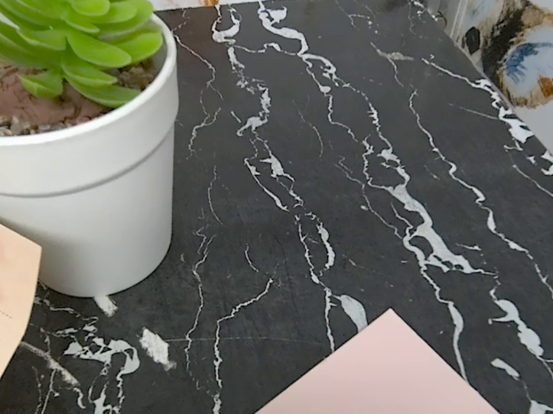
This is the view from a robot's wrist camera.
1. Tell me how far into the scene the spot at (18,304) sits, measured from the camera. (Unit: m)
0.169 m
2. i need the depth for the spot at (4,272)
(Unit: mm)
173 mm
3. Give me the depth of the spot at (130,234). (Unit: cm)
20.3 cm
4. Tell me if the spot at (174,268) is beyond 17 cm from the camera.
yes
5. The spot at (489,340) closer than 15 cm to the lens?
no
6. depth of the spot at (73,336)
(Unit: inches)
8.1 in
